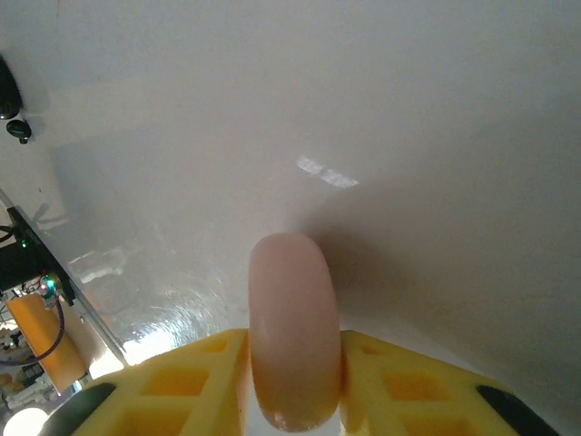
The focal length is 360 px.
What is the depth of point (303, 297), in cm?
7.8
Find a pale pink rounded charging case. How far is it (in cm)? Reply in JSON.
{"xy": [292, 328], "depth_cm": 7.5}
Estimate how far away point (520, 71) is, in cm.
5.7
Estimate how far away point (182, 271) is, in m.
0.189
